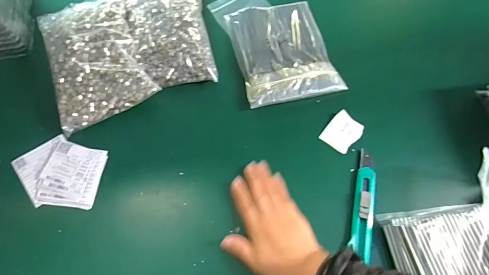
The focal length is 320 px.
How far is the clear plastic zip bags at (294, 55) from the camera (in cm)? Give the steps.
Edge pixels: (272, 6), (299, 99)
True size: about 15.7 cm
Apparent size = sqrt((299 - 272)^2 + (99 - 6)^2) = 97 px
Depth = focal length * true size / apparent size = 320 * 15.7 / 97 = 51.8 cm
